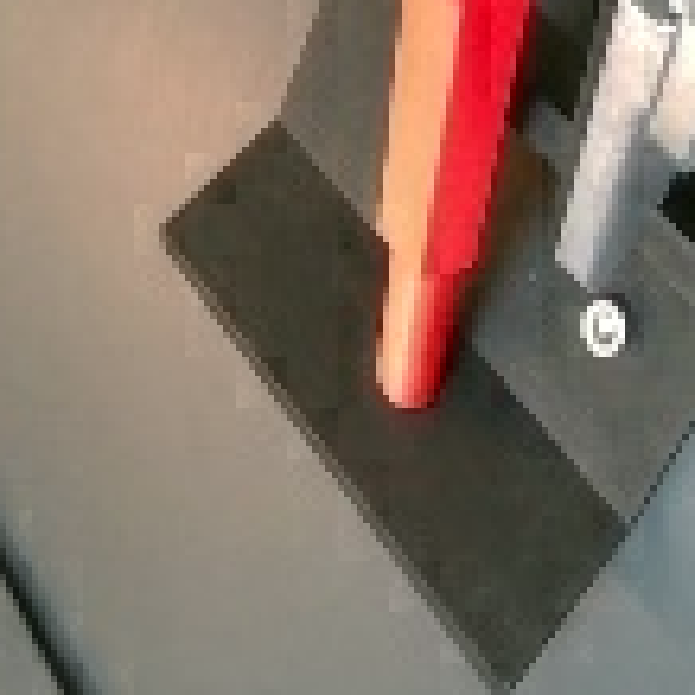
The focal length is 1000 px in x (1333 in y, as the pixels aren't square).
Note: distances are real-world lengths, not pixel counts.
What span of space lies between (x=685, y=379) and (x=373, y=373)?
70 millimetres

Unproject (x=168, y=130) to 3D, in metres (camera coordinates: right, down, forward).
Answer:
(-0.055, -0.050, 0.300)

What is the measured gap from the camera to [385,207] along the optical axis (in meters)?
0.191

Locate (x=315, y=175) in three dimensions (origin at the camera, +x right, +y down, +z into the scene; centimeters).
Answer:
(-0.8, -3.4, 25.9)

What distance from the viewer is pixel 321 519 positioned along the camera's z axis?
0.282 metres

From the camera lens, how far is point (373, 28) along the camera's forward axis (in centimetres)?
24.6

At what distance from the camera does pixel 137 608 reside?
33.2cm

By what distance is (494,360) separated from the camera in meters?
0.238

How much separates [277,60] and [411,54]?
0.387 ft

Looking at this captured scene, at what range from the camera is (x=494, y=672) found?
0.212 meters

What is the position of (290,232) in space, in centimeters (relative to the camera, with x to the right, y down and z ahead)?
(-1.5, -2.2, 25.2)

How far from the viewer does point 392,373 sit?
22.7cm

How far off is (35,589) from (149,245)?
115 mm

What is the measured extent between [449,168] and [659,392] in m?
0.072

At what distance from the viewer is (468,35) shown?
0.152 m

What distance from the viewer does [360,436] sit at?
0.231 meters
